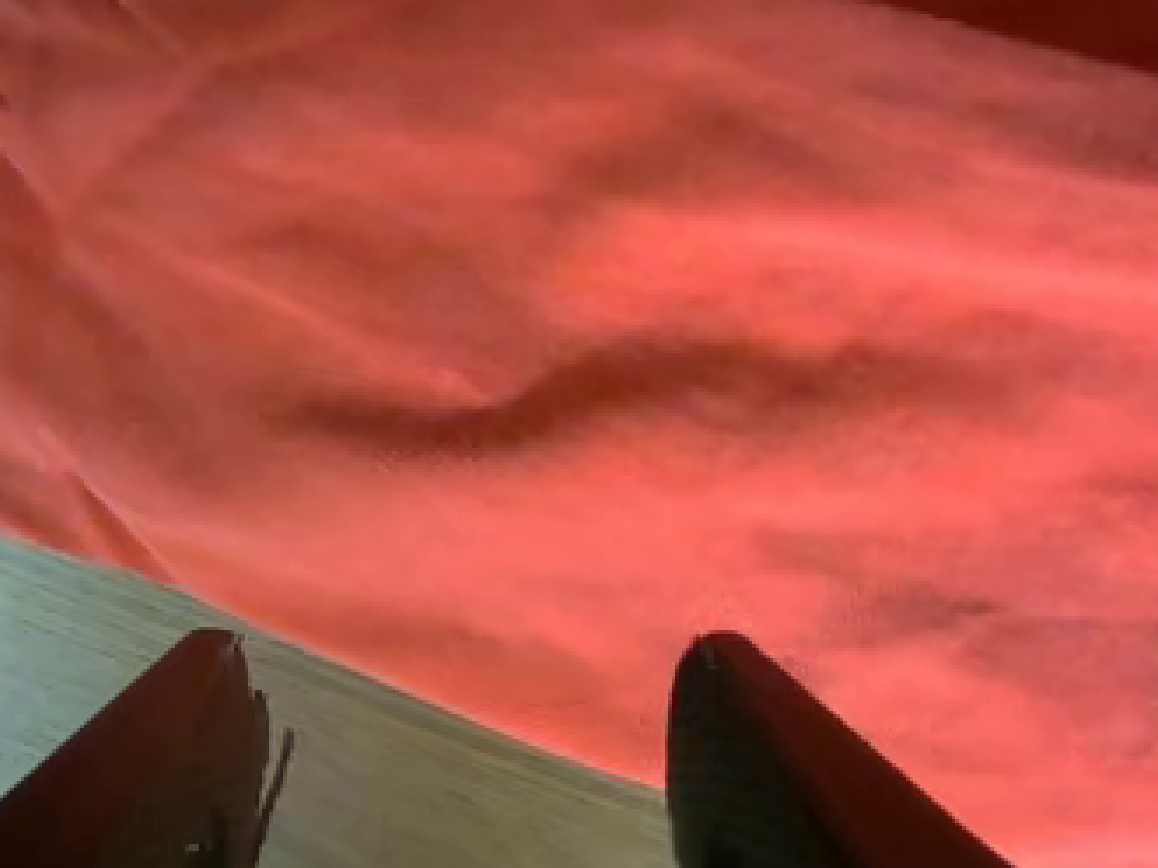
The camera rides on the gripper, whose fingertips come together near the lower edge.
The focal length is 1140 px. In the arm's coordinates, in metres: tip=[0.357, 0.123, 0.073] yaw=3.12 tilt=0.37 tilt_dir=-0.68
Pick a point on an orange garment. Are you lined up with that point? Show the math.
Orange garment: at (530, 302)
Where the gripper would land: (622, 555)
Gap right in the picture: about -0.013 m
Gap up in the picture: about 0.038 m
Picture right, in the arm's axes = (cos(yaw), sin(yaw)) = (cos(3.12), sin(3.12)) = (-1.000, 0.022)
Picture up, in the arm's axes = (-sin(yaw), cos(yaw)) = (-0.022, -1.000)
Move = gap right * picture right + gap up * picture up = -0.013 * (-1.000, 0.022) + 0.038 * (-0.022, -1.000) = (0.012, -0.038) m
Target = tip + move = (0.357, 0.123) + (0.012, -0.038) = (0.369, 0.085) m
Length of the move = sqrt(0.012^2 + (-0.038)^2) = 0.040 m
Lined up (within 0.02 m)? 0.040 >= 0.02, so no
